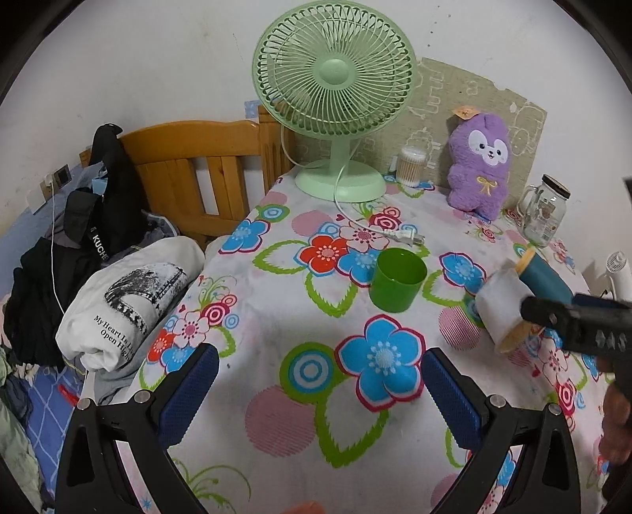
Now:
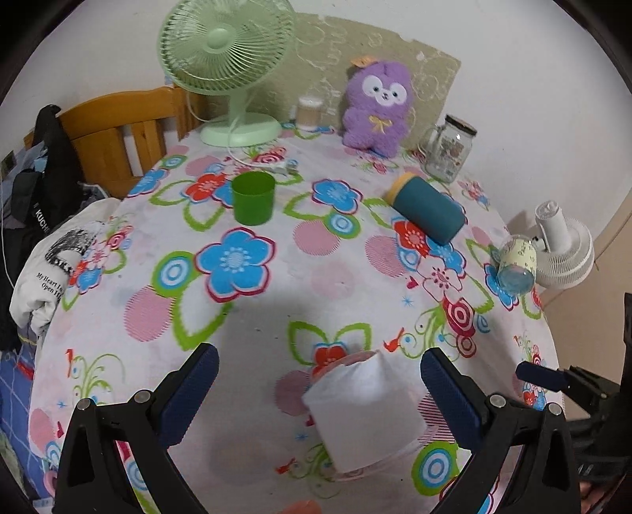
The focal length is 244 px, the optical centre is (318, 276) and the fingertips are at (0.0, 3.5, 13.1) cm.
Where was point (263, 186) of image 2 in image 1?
[418, 271]
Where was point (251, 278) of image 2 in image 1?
[405, 381]
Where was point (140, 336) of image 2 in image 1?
[271, 450]
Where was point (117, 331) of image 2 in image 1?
[235, 441]
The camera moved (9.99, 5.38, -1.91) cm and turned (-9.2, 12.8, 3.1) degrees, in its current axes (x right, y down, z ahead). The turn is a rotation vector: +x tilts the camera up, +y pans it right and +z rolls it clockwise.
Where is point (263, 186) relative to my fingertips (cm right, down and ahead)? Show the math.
Same point in image 1: (418, 271)
Lens distortion: too large to triangulate
Depth by eye ~ 26.9 cm
Right of the camera ~ -6.5 cm
Down from the camera ~ -10.7 cm
From the fingertips = (right, down, depth) - fingertips = (-6.5, -10.7, 26.9) - (0.0, 3.5, 13.1) = (-6.5, -14.2, 13.8) cm
Would closing now pinch that exact spot? no
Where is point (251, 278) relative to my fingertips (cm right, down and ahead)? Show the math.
Same point in image 1: (405, 381)
Lens distortion: too large to triangulate
Depth by eye ~ 23.0 cm
Right of the camera ~ -6.5 cm
Down from the camera ~ 0.3 cm
From the fingertips = (right, down, depth) - fingertips = (-6.5, 0.3, 23.0) - (0.0, 3.5, 13.1) = (-6.5, -3.2, 9.9) cm
Would closing now pinch that exact spot? no
